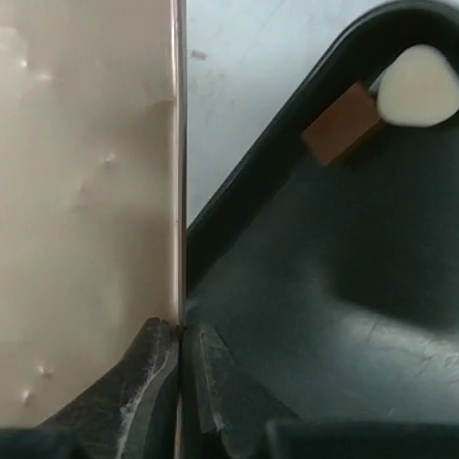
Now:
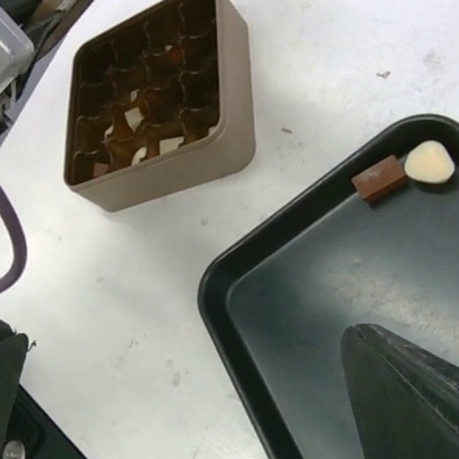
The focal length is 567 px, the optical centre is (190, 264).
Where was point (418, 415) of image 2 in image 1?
on the gripper
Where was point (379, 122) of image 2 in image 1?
[333, 17]
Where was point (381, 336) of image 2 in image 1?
on the gripper
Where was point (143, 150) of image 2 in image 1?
hidden
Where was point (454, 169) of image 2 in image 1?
out of view
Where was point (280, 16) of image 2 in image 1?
out of view
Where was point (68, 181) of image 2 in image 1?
out of view
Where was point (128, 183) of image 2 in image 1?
hidden
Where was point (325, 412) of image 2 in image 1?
out of view
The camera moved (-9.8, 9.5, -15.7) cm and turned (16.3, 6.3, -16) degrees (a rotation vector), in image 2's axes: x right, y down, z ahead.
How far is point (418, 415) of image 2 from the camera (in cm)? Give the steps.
In image 1: it moves with the camera, so can't triangulate
Estimated depth ≈ 10.3 cm
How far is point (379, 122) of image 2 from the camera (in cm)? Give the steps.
In image 1: (333, 17)
Lens distortion: small
Corrected for the turn = (333, 17) rotated by (-16.3, -6.3, 16) degrees = (297, 229)
Shift in y = 229 − 122 = 107 px
Pixels from centre = 229 − 264 = -35 px
Depth = (focal length × move down − pixels from centre × move ahead) ÷ shift = (567 × 9.5 − (-35) × (-15.7)) ÷ 107 = (5386.5 − 549.5) ÷ 107 = 4837 ÷ 107 = 45.2 cm
